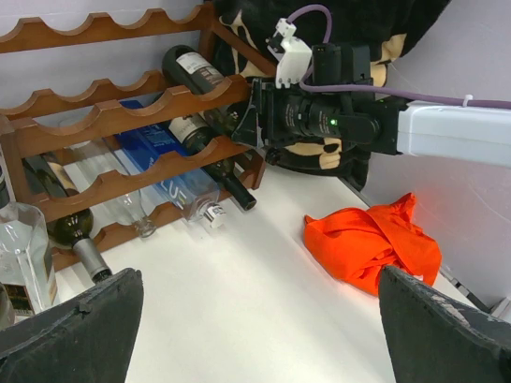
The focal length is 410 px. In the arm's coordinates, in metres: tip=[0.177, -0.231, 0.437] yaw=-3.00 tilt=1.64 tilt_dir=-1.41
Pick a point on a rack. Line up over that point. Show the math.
Rack: at (22, 139)
Going straight down, the gripper lands: below the image
Error right in the image ≈ -0.207 m
Error up in the image ≈ 0.259 m
Image right, in the arm's axes = (cos(yaw), sin(yaw)) = (cos(-3.00), sin(-3.00)) = (-0.990, -0.141)
Image up, in the arm's axes = (-sin(yaw), cos(yaw)) = (0.141, -0.990)
Move = error right * image right + error up * image up = -0.207 * (-0.990, -0.141) + 0.259 * (0.141, -0.990) = (0.241, -0.227) m
Goal = tip + move = (0.177, -0.231) + (0.241, -0.227) = (0.418, -0.458) m
Length of the move = sqrt(0.241^2 + (-0.227)^2) = 0.331 m
Lined up before moving (within 0.02 m)? 0.331 >= 0.02, so no
